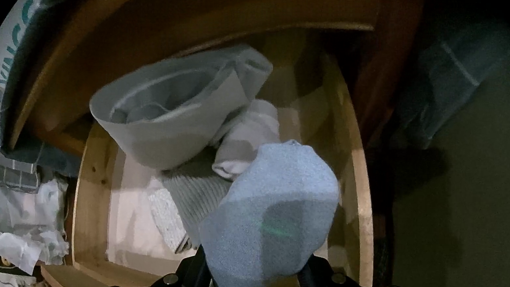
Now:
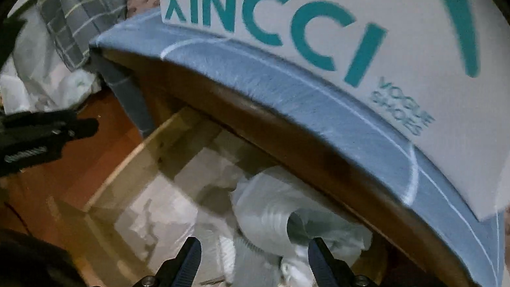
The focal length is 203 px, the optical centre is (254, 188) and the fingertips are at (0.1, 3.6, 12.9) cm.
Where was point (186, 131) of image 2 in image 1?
[106, 144]
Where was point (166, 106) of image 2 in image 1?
[76, 140]
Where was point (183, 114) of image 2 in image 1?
[93, 134]
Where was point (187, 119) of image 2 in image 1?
[99, 134]
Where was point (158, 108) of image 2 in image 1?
[76, 146]
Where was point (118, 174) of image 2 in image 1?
[76, 215]
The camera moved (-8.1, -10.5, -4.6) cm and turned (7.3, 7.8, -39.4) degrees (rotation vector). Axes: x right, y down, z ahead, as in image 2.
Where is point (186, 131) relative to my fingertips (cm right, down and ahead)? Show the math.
Match in image 1: (106, 144)
Lens distortion: too large to triangulate
Depth by eye ≈ 30.5 cm
Right of the camera ≈ -11.1 cm
Down from the camera ≈ -9.3 cm
Offset = (right, down, depth) − fingertips = (-11.1, -9.3, 30.5) − (0.1, 3.6, 12.9) = (-11.2, -12.9, 17.6) cm
Between the fingers? no
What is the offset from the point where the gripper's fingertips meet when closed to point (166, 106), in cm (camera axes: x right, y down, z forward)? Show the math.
Match in image 1: (76, 140)
Lens distortion: too large to triangulate
Depth by eye ≈ 25.8 cm
Right of the camera ≈ -12.9 cm
Down from the camera ≈ -11.9 cm
Offset = (right, down, depth) − fingertips = (-12.9, -11.9, 25.8) − (0.1, 3.6, 12.9) = (-13.0, -15.5, 12.9) cm
Between the fingers? no
